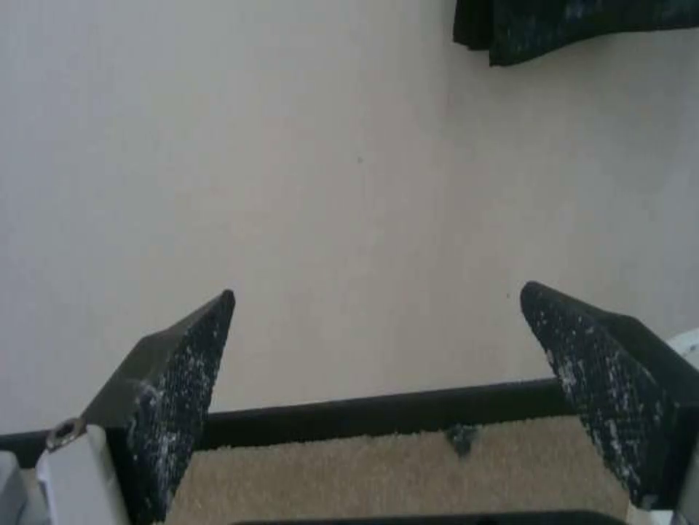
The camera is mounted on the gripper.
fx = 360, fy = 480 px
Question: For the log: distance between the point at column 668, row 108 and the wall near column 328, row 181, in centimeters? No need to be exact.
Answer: 39

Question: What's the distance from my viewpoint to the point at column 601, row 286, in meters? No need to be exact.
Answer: 0.48

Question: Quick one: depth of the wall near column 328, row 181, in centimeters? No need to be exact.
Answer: 42

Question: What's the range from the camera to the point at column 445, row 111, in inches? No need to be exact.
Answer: 16

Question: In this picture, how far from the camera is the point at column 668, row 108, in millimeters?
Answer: 396

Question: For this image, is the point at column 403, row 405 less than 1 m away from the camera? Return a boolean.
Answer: true

